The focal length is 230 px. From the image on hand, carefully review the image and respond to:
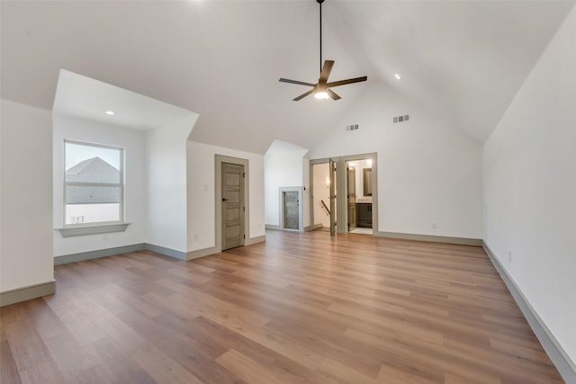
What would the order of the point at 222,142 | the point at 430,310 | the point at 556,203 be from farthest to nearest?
the point at 222,142 → the point at 430,310 → the point at 556,203

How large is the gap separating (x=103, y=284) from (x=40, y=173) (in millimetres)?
1689

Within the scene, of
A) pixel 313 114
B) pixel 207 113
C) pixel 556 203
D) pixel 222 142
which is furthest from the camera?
pixel 313 114

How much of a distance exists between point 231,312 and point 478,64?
365cm

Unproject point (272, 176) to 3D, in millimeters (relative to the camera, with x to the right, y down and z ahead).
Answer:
(-560, -544, 8344)

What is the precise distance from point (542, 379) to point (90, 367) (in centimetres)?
312

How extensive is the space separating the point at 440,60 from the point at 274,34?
2321 mm

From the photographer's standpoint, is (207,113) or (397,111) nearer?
(207,113)

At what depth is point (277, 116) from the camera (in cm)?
534

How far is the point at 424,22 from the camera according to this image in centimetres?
241

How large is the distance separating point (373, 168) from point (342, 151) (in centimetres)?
112

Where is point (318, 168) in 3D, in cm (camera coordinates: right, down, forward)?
(107, -83, 830)

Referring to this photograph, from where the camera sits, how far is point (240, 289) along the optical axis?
310cm

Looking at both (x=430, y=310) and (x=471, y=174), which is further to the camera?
(x=471, y=174)

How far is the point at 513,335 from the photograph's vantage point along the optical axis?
79.7 inches

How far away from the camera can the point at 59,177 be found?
4453 mm

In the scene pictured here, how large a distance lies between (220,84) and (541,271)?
4.44 meters

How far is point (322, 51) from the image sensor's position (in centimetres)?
440

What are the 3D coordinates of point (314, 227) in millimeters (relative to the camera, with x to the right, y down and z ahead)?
(919, 1215, 8125)

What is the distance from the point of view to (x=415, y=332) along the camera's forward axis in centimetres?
208

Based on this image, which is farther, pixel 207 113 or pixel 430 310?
pixel 207 113

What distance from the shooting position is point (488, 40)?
2035 millimetres

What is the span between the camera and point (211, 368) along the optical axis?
167 cm
